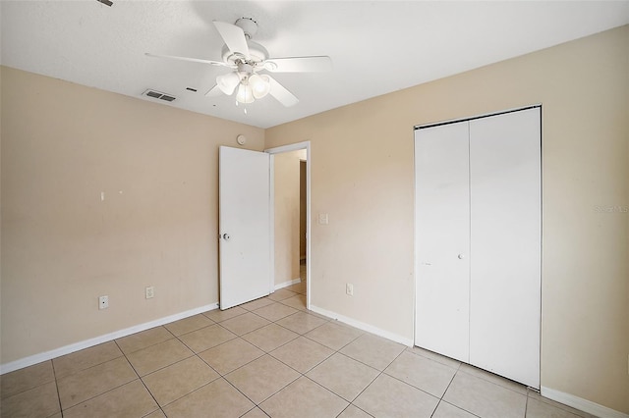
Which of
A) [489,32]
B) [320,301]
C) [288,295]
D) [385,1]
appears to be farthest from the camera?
[288,295]

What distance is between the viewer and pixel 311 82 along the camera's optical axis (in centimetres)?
237

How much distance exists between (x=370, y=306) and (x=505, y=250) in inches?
52.5

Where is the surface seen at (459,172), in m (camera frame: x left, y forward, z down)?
(-1.19, 2.20, -0.30)

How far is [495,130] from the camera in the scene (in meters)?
2.04

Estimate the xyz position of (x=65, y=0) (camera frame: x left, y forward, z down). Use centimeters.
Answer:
(132, 142, -110)

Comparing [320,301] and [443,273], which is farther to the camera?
[320,301]

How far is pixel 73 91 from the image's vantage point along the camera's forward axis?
2.36 metres

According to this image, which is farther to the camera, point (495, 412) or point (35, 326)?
point (35, 326)

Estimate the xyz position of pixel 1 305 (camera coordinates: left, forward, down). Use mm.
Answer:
(2403, 2059, 743)

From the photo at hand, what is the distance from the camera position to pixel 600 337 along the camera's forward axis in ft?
5.48

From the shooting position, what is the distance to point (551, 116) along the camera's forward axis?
182cm

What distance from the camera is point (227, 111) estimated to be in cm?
315

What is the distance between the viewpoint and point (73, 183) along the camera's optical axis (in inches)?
93.0

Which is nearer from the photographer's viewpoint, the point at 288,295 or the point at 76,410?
the point at 76,410

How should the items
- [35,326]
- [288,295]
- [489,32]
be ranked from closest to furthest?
[489,32], [35,326], [288,295]

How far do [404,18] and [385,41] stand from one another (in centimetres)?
23

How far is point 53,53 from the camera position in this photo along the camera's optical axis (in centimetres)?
190

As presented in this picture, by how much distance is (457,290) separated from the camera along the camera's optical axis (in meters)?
2.23

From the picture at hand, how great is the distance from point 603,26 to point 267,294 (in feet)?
13.1

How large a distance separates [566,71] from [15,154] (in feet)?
13.3

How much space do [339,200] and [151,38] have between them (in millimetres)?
2093

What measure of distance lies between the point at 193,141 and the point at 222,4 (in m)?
1.98
